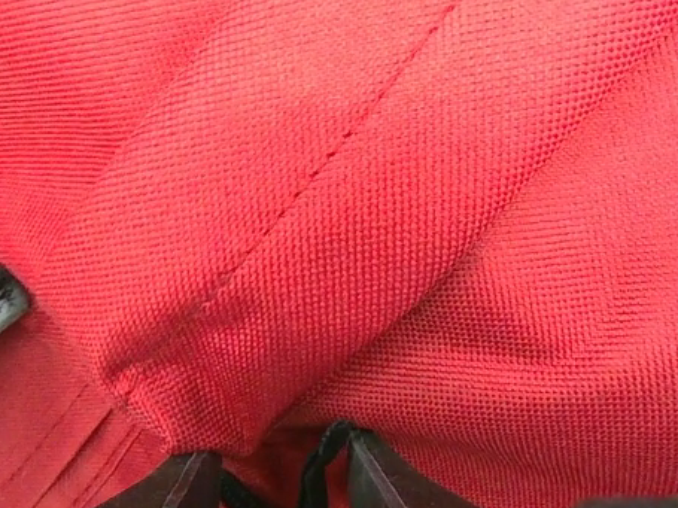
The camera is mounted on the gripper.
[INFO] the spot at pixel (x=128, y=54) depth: 4.4 inches.
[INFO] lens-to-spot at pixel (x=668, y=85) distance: 4.2 inches.
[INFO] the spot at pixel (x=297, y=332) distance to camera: 4.1 inches.
